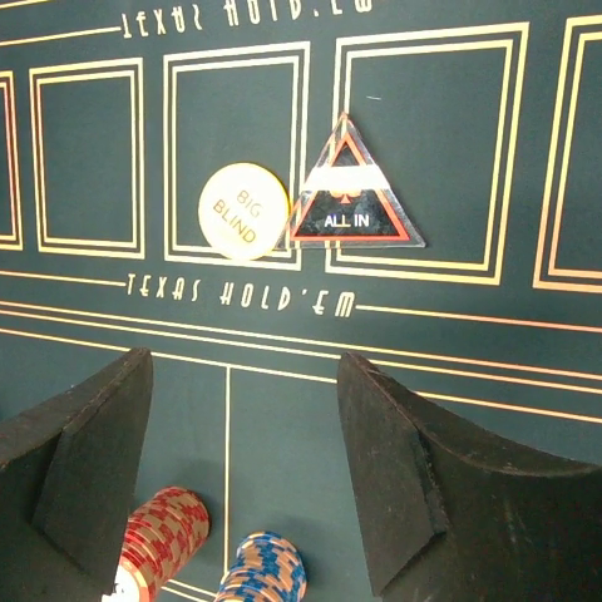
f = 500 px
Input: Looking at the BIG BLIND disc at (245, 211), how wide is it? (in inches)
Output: 2 inches
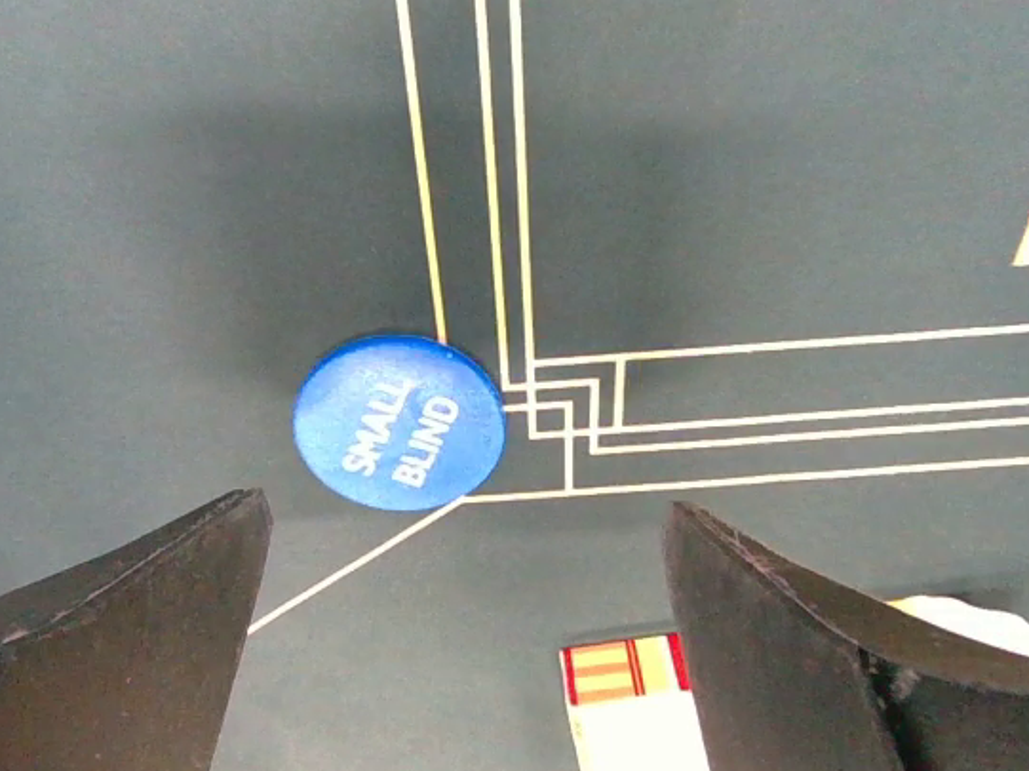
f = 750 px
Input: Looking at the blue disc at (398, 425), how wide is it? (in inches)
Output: 2 inches
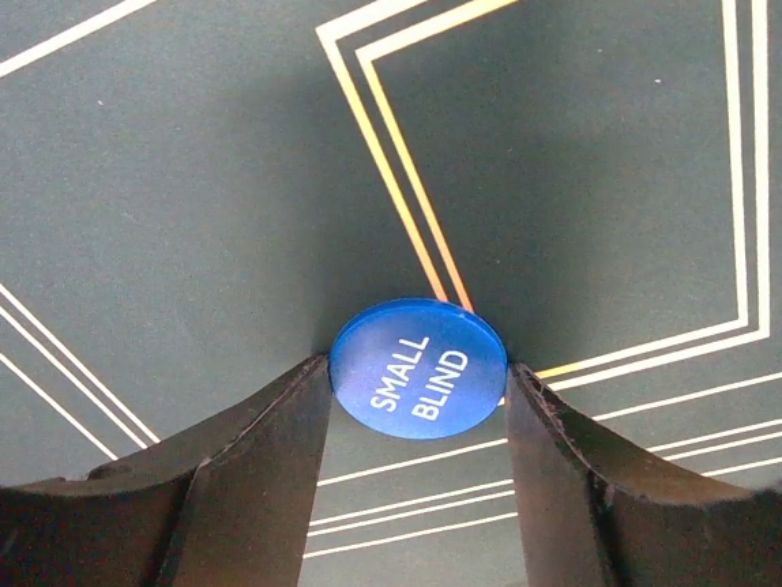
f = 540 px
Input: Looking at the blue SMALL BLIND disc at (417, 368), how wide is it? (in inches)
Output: 2 inches
